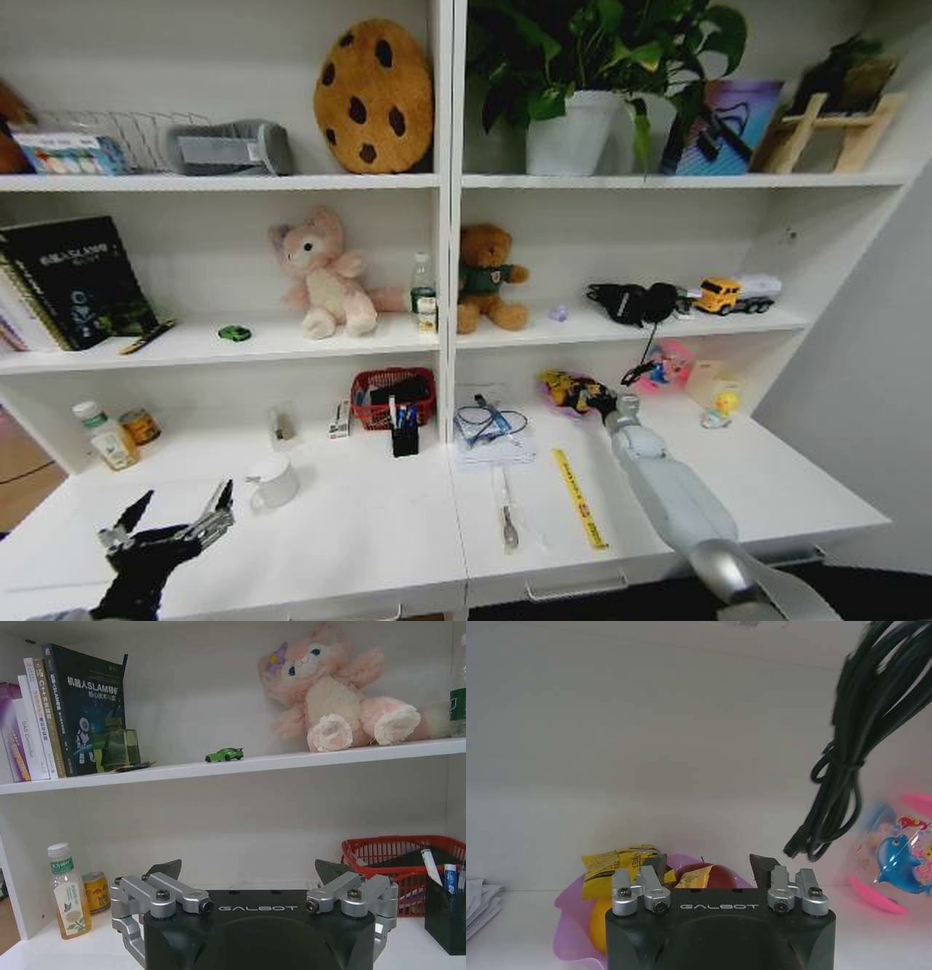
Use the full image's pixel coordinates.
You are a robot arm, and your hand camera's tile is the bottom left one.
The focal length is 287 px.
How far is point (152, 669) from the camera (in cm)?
70.4
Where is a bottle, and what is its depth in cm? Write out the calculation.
Location: (67, 891)
Edges: (59, 844), (77, 935)
Size in the image = √((77 - 59)² + (935 - 844)²) = 93 px
Real size ≈ 20.4 cm
Depth = focal length · real size / size in the image = 287 · 20.4 / 93 = 63.0 cm
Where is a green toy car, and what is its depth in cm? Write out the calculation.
Location: (223, 755)
Edges: (205, 756), (243, 753)
Size in the image = √((243 - 205)² + (756 - 753)²) = 38 px
Real size ≈ 7.8 cm
Depth = focal length · real size / size in the image = 287 · 7.8 / 38 = 58.9 cm
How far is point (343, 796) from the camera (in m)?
0.70
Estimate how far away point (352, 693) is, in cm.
55.2
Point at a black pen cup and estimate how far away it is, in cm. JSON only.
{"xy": [443, 904], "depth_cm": 47.0}
